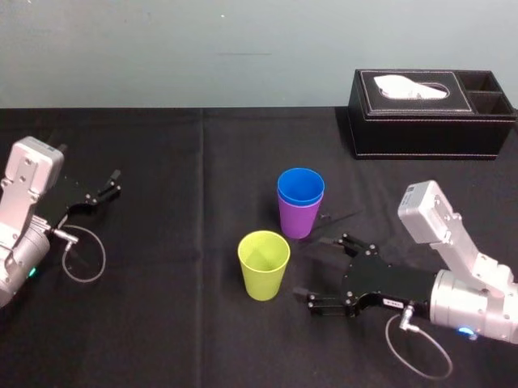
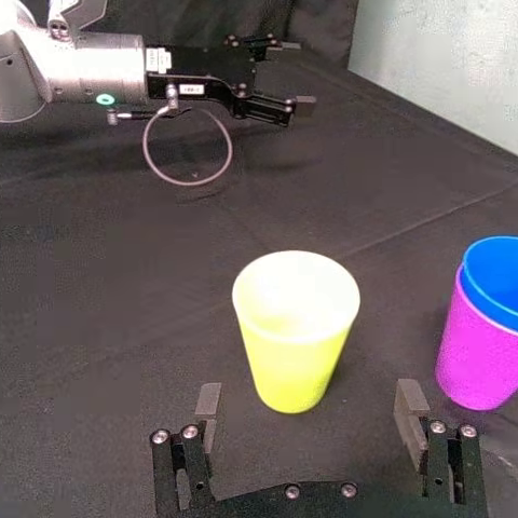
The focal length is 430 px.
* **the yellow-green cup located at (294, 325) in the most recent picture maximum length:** 88 mm
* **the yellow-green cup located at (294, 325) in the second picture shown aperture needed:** 58 mm
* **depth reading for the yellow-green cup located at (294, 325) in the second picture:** 256 mm
